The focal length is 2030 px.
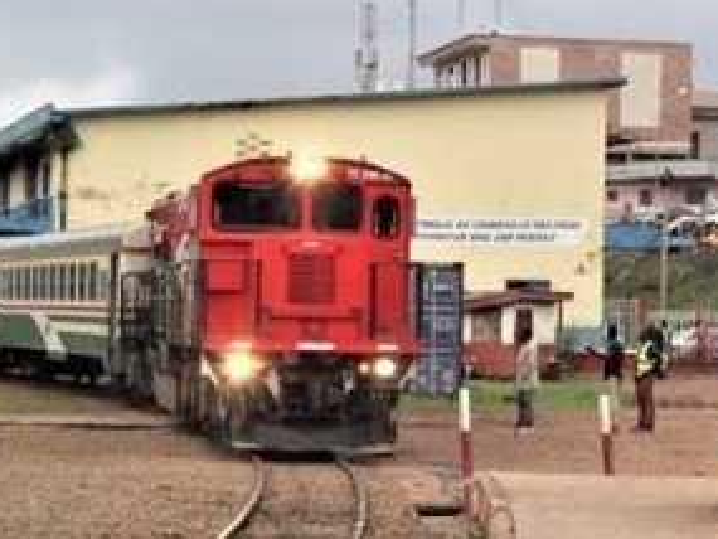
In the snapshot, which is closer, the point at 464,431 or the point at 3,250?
the point at 464,431

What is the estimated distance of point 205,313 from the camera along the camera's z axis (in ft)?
75.2

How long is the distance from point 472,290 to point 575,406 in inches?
640

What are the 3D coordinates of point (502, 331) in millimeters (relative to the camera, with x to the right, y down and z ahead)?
(3252, 1398, 46170)

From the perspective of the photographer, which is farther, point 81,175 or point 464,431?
point 81,175

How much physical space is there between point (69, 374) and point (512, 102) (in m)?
16.2

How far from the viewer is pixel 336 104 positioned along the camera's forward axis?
53720 millimetres

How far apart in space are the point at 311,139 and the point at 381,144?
1.99m

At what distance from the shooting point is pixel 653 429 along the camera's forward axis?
30444 millimetres

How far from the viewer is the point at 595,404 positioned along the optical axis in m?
37.5

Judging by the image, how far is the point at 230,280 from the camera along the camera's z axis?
22911 mm

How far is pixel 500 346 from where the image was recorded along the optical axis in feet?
152

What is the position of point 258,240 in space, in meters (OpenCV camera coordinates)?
(-1.15, -0.33, 23.08)

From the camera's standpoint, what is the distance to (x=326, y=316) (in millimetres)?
22854

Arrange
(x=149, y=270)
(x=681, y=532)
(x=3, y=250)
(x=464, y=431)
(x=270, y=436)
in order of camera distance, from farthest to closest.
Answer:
(x=3, y=250) → (x=149, y=270) → (x=270, y=436) → (x=464, y=431) → (x=681, y=532)

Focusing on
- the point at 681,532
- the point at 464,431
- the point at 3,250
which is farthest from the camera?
the point at 3,250

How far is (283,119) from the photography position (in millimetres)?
54249

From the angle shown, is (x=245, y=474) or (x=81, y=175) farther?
(x=81, y=175)

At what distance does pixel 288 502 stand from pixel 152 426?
399 inches

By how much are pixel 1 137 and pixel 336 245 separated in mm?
44176

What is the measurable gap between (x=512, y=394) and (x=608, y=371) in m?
6.13

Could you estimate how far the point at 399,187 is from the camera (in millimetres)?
24025

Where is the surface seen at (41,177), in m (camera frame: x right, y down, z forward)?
(-9.82, -2.84, 62.59)
